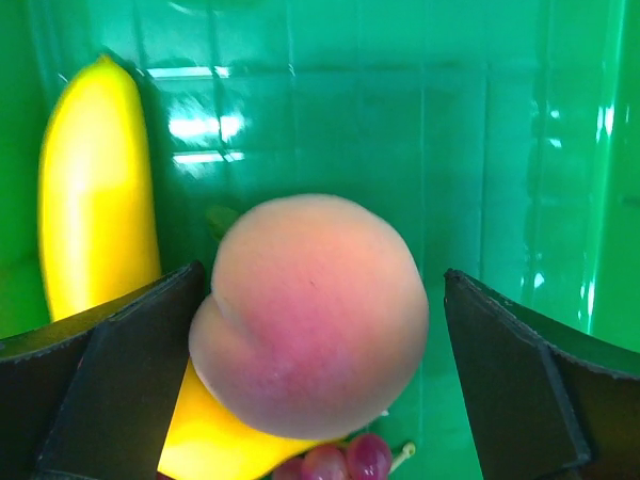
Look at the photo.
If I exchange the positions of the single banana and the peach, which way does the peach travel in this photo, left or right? left
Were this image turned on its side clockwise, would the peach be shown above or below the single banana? below
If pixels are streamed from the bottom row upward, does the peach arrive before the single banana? yes
